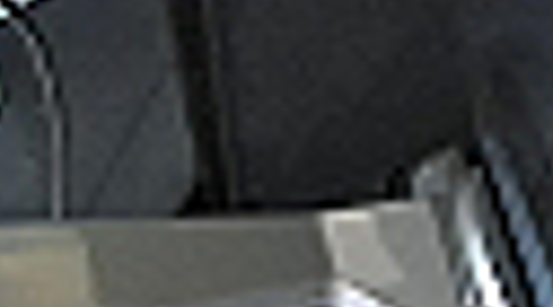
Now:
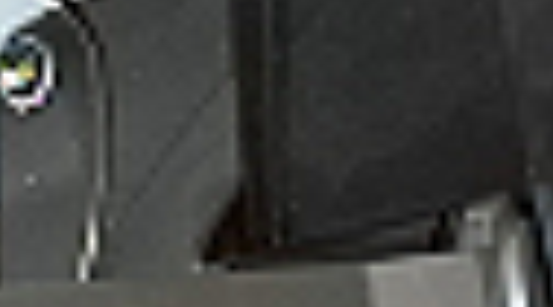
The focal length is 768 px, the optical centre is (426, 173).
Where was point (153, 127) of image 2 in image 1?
[103, 128]
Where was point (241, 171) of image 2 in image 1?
[195, 160]
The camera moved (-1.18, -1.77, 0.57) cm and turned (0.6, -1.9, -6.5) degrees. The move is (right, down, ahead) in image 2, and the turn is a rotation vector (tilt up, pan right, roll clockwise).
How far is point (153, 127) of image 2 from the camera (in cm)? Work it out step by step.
Same point in image 1: (103, 128)
Lens distortion: small
With the camera's turn undone = (103, 128) rotated by (-0.6, 1.9, 6.5) degrees = (139, 102)
Shift in y = 102 − 127 = -25 px
Pixels from centre = 102 − 173 = -71 px
Depth = (focal length × move down − pixels from centre × move ahead) / shift = (768 × (-1.77) − (-71) × 0.57) / (-25) = (-1359.36 − (-40.47)) / (-25) = -1318.89 / (-25) = 52.8 cm
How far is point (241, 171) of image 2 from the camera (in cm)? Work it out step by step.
Same point in image 1: (195, 160)
Lens distortion: small
With the camera's turn undone = (195, 160) rotated by (-0.6, 1.9, 6.5) degrees = (225, 144)
Shift in y = 144 − 171 = -27 px
Pixels from centre = 144 − 173 = -29 px
Depth = (focal length × move down − pixels from centre × move ahead) / shift = (768 × (-1.77) − (-29) × 0.57) / (-27) = (-1359.36 − (-16.53)) / (-27) = -1342.83 / (-27) = 49.7 cm
